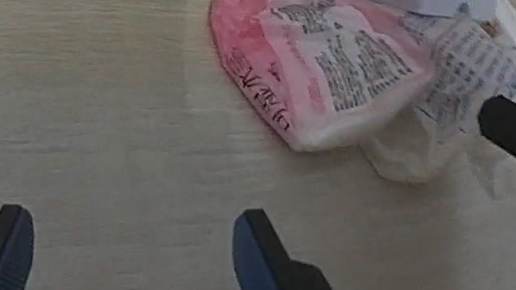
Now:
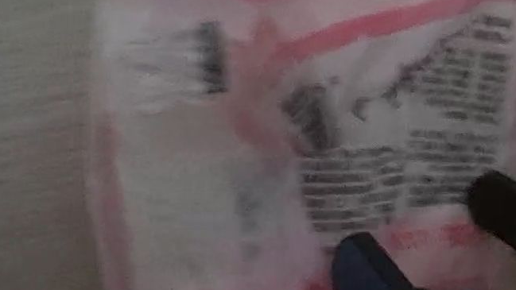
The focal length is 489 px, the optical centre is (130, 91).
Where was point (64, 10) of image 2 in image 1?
[78, 241]
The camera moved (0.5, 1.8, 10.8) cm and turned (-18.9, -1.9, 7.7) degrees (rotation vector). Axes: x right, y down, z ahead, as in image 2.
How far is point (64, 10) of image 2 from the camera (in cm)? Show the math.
In image 1: (78, 241)
Lens distortion: too large to triangulate
Estimated depth ~ 12.2 cm
